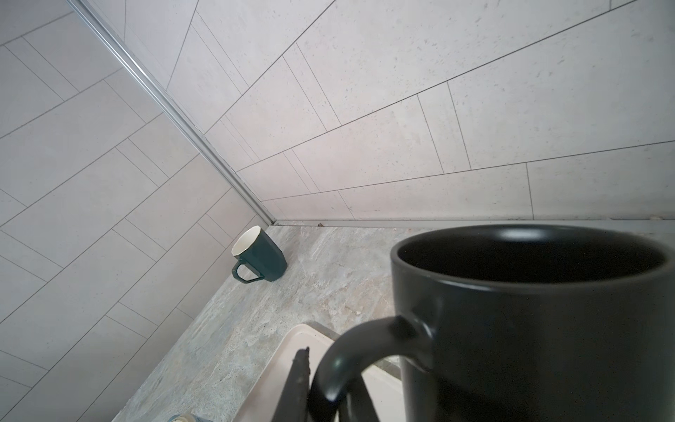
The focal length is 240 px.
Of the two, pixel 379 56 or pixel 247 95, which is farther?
pixel 247 95

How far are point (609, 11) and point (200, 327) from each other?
0.813 meters

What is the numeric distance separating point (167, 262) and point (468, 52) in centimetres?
80.3

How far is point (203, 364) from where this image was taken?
513 millimetres

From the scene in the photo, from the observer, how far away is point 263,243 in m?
0.519

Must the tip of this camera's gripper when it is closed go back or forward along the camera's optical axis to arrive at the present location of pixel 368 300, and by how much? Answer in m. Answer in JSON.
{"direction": "forward", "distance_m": 0.282}

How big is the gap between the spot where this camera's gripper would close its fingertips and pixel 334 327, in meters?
0.303

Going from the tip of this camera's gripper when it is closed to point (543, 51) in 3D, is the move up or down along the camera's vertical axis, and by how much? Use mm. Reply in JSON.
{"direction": "up", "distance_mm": 204}

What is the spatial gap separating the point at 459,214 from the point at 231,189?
68.5 centimetres

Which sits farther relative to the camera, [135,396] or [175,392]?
[135,396]

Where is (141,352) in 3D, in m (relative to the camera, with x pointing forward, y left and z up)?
(0.656, 0.509, -0.324)

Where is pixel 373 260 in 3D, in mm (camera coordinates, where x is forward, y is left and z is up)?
(428, -87, -57)

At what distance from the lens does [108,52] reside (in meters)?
0.598

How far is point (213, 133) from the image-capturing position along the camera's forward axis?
2.215 ft

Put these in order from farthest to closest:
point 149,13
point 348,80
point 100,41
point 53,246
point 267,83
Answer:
point 100,41 > point 53,246 > point 149,13 > point 267,83 > point 348,80

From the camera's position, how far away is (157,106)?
66.7cm

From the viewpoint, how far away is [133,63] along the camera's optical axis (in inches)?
24.38

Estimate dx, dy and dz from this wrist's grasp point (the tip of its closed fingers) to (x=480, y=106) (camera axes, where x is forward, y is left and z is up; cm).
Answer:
(18.4, -18.4, 18.4)

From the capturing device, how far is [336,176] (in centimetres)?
51.5

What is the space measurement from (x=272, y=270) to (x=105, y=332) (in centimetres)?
47.6

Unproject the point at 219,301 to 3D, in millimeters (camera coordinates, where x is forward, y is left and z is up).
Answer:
(660, 294, -192)

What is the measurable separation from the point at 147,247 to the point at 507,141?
825 millimetres

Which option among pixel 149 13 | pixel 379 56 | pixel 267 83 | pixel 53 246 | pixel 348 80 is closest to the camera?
pixel 379 56

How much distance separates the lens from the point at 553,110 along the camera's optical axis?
0.245 meters

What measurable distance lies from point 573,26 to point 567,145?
10.9 cm

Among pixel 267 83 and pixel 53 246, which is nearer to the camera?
pixel 267 83

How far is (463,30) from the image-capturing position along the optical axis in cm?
24.0
